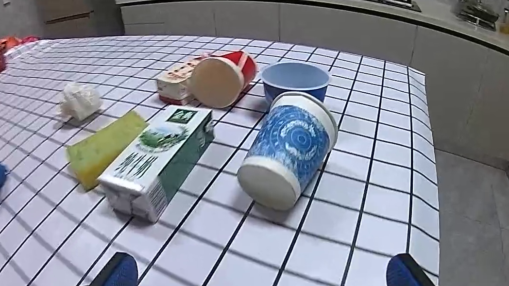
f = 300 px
**Question:** Does a leftward nudge carry the crumpled tissue toward the centre or away from the centre of the image?
**Answer:** away from the centre

**Question:** Horizontally speaking, is the yellow sponge between the red cup @ <224, 80> and the left edge of the image?
**Answer:** yes

**Question:** If an object at the centre and the crumpled tissue were listed from left to right, would the crumpled tissue be listed after or before the centre object?
**Answer:** before

**Question:** A robot reported the crumpled tissue as the less distant object compared with the tipped blue cup @ <290, 155>. Was that report accurate?
**Answer:** no

**Question:** The arm sets a ruler down so it separates the tipped blue cup @ <290, 155> from the yellow sponge. Which side of the ruler is the yellow sponge on in the image, left or right?
**Answer:** left

**Question:** In top-left-origin pixel coordinates, would checking whether the y of the yellow sponge is below the y of the red cup @ <224, 80> numerically return true?
**Answer:** no

